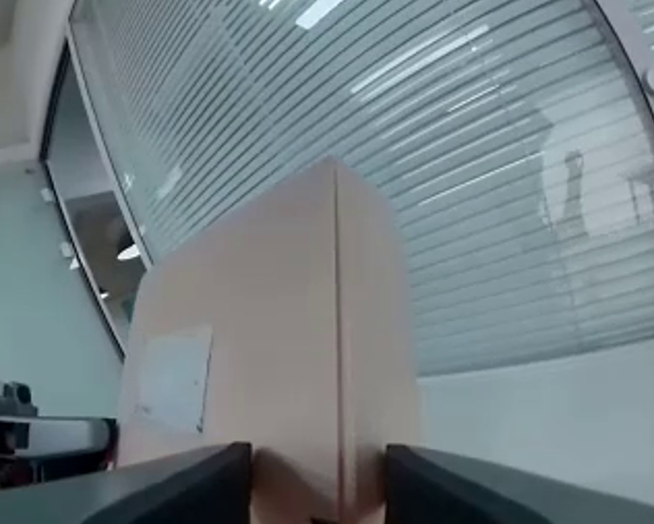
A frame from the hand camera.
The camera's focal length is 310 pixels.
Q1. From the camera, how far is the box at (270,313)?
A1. Estimated at 11.0 centimetres.

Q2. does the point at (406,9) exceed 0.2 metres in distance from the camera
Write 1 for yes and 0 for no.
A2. 1

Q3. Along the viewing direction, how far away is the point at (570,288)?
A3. Its depth is about 34.4 centimetres.

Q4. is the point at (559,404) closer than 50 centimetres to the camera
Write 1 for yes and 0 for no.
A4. 1

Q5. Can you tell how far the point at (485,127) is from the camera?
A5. 35.5 centimetres.

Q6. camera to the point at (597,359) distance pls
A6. Its depth is about 31.1 centimetres.

